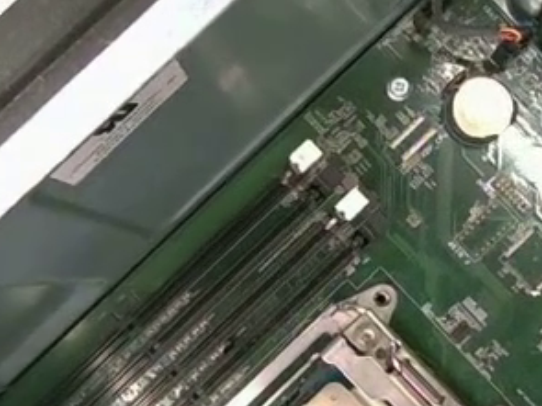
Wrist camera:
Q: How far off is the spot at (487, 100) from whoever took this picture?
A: roughly 237 mm
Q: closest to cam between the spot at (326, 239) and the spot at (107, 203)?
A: the spot at (107, 203)
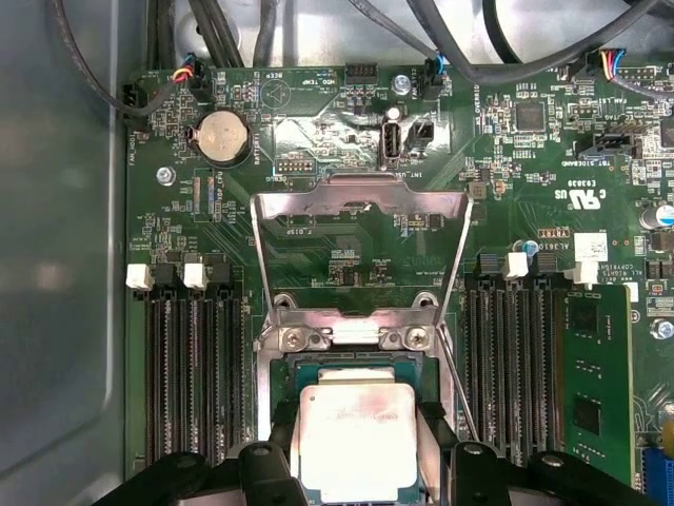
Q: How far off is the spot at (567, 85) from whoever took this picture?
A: roughly 167 mm
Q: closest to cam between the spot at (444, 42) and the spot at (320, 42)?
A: the spot at (444, 42)
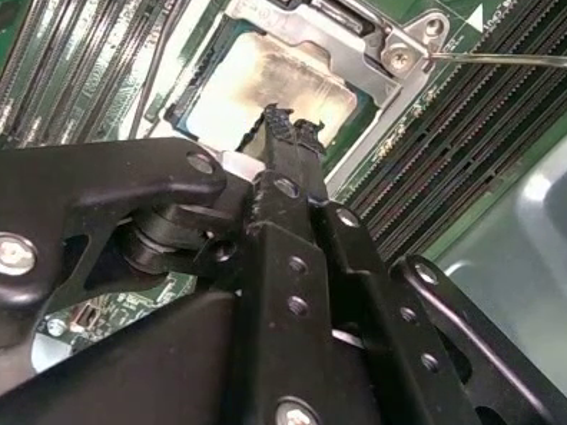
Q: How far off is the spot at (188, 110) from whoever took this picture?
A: roughly 177 mm
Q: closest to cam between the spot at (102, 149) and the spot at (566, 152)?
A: the spot at (102, 149)
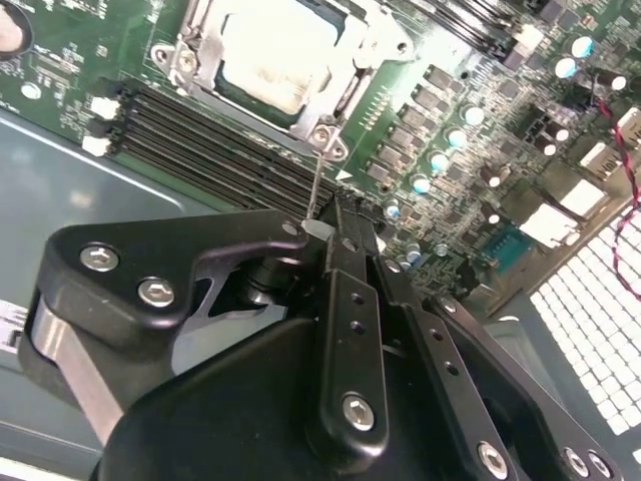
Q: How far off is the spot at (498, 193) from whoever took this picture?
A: roughly 211 mm
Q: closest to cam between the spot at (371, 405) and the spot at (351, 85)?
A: the spot at (371, 405)
